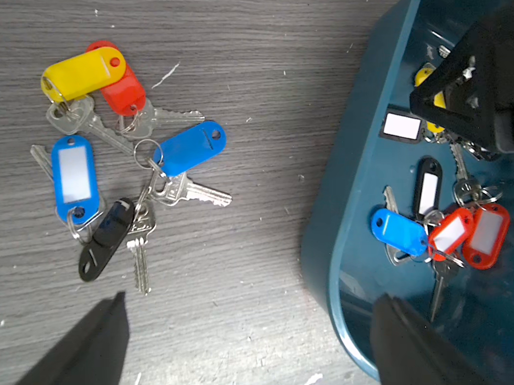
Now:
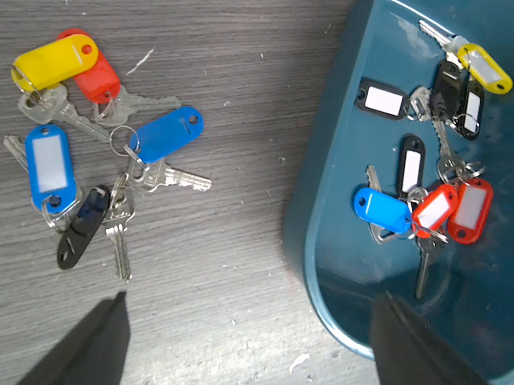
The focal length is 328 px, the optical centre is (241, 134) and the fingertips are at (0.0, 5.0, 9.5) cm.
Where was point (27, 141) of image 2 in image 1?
[53, 151]
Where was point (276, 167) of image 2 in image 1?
[295, 185]
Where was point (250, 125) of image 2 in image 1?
[271, 142]
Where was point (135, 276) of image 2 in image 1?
[153, 289]
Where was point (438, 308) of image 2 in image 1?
[451, 333]
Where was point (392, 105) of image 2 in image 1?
[410, 129]
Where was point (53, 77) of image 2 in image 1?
[81, 89]
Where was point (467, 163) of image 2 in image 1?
[483, 188]
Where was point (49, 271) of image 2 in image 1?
[69, 282]
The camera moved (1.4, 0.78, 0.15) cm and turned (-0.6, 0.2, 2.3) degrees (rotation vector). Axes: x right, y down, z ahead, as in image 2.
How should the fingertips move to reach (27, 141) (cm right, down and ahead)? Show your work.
In image 1: (53, 151)
Lens distortion: small
Corrected for the turn = (53, 151) rotated by (0.6, -0.2, -2.3) degrees = (52, 155)
Shift in x = 52 - 27 = 25 px
Pixels from centre = 52 - 241 = -189 px
Depth = (focal length × move right - pixels from centre × move ahead) / shift = (328 × 1.4 - (-189) × 0.15) / 25 = (459.2 - (-28.35)) / 25 = 487.55 / 25 = 19.5 cm
Right of the camera = (x - centre x) × depth / focal length = (27 - 241) × 19.5 / 328 = -12.7 cm
Down from the camera = (y - centre y) × depth / focal length = (141 - 134) × 19.5 / 328 = 0.4 cm
From the fingertips = (right, down, depth) - fingertips = (-12.7, 0.4, 19.5) - (0.0, 5.0, 9.5) = (-12.7, -4.6, 10.0) cm
Between the fingers? no
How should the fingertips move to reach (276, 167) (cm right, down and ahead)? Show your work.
In image 1: (295, 185)
Lens distortion: small
Corrected for the turn = (295, 185) rotated by (0.6, -0.2, -2.3) degrees = (296, 179)
Shift in x = 296 - 276 = 20 px
Pixels from centre = 296 - 241 = 55 px
Depth = (focal length × move right - pixels from centre × move ahead) / shift = (328 × 1.4 - 55 × 0.15) / 20 = (459.2 - 8.25) / 20 = 450.95 / 20 = 22.5 cm
Right of the camera ≈ 2.4 cm
Down from the camera ≈ 2.1 cm
From the fingertips = (right, down, depth) - fingertips = (2.4, 2.1, 22.5) - (0.0, 5.0, 9.5) = (2.4, -2.9, 13.0) cm
Between the fingers? no
